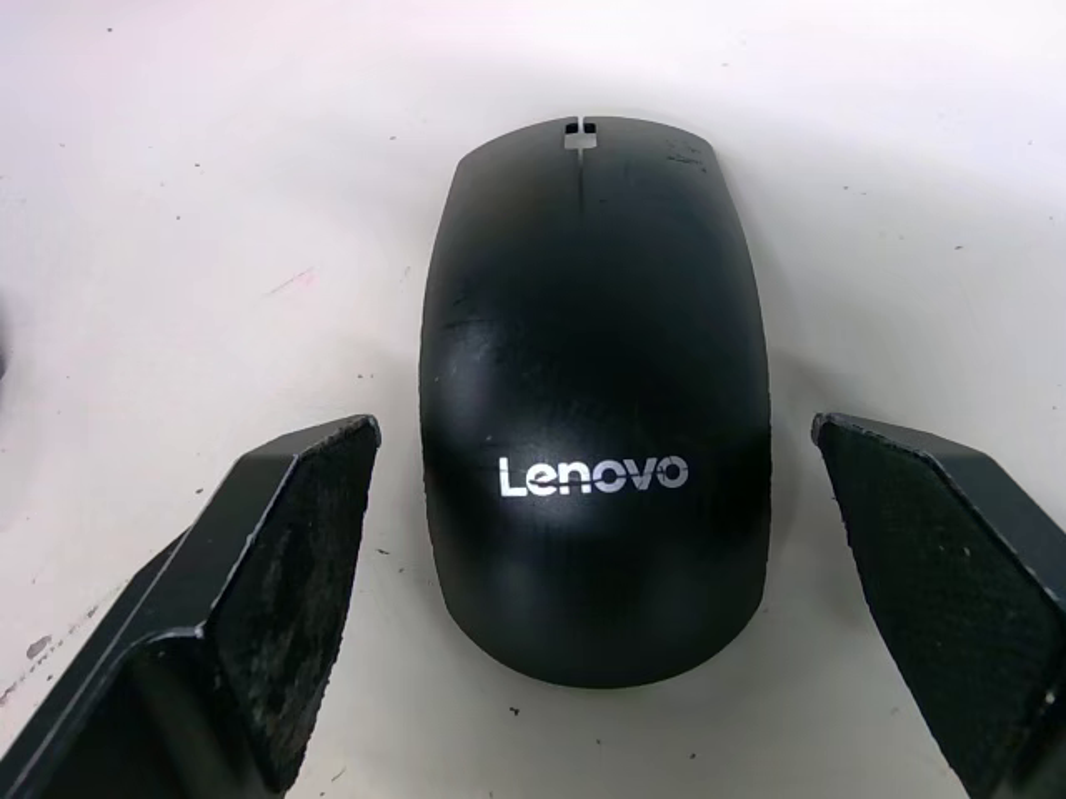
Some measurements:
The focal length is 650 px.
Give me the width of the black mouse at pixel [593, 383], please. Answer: 5.6 cm
